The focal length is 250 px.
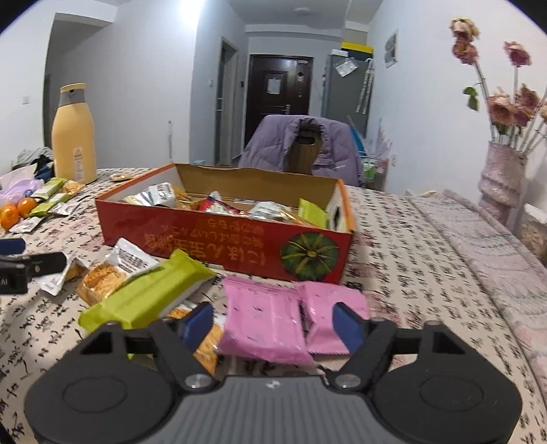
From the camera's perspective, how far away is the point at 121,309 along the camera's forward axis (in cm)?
16.1

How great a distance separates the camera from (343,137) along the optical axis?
1104 millimetres

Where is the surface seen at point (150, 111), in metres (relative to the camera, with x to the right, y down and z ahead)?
(-1.443, -1.573, 2.406)

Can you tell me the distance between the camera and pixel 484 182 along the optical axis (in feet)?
1.56

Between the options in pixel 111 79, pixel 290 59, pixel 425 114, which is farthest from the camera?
pixel 290 59

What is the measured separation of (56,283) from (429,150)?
1.50 meters

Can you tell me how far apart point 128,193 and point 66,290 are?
179 millimetres

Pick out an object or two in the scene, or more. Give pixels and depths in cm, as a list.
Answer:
- pink packets [263, 323]: 18.8 cm
- red box [226, 236]: 26.0 cm

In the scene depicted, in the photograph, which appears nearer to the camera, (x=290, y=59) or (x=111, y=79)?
(x=111, y=79)

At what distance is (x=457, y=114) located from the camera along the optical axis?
78.7 cm

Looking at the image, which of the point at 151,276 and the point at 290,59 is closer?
the point at 151,276

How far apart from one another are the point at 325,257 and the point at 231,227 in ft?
0.33

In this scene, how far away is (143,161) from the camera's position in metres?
2.71

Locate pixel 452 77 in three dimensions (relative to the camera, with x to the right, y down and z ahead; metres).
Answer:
(0.840, -0.799, 0.771)

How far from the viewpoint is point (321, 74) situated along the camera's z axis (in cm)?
376.9

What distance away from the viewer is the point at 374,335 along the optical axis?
0.255ft

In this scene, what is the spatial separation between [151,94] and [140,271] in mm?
3039

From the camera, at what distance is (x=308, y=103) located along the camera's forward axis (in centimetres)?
411.0
